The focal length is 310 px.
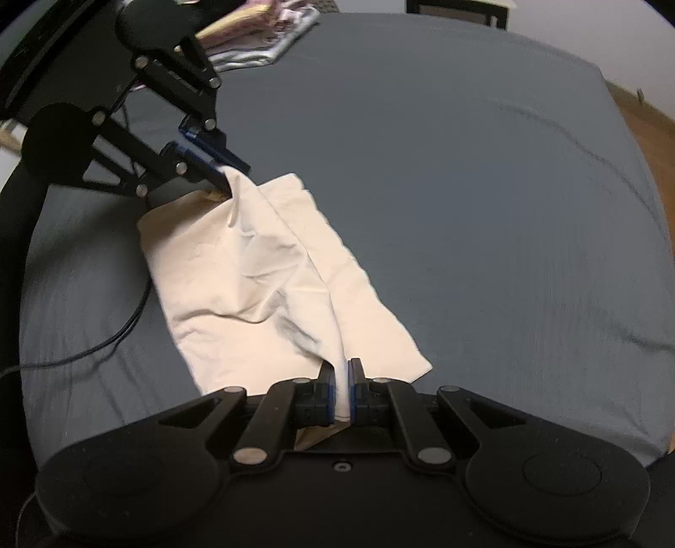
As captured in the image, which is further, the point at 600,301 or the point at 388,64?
the point at 388,64

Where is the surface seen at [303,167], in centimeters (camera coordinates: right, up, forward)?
(-2.9, 9.4, 21.8)

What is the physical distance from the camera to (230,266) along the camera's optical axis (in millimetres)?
168

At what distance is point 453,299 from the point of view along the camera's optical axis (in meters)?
0.167

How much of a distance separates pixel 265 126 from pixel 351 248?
0.158 metres

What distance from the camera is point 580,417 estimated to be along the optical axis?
0.428 ft

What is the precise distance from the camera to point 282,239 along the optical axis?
158 millimetres

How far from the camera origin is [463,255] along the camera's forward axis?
177 mm

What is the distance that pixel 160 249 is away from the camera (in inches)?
7.13

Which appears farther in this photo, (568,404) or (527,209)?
(527,209)

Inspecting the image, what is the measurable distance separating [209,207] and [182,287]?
0.059 meters

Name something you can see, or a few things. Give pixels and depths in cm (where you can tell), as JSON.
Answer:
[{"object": "cream garment", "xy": [262, 269], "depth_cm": 16.0}, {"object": "black cable", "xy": [108, 342]}]

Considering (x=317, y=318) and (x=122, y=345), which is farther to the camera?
(x=122, y=345)

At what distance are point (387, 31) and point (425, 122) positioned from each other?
0.789 feet

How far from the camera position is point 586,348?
0.145 m

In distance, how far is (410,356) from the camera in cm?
15.1

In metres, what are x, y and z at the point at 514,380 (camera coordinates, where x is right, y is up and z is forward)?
(0.095, -0.049, 0.147)

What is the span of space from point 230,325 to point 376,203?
11.9 cm
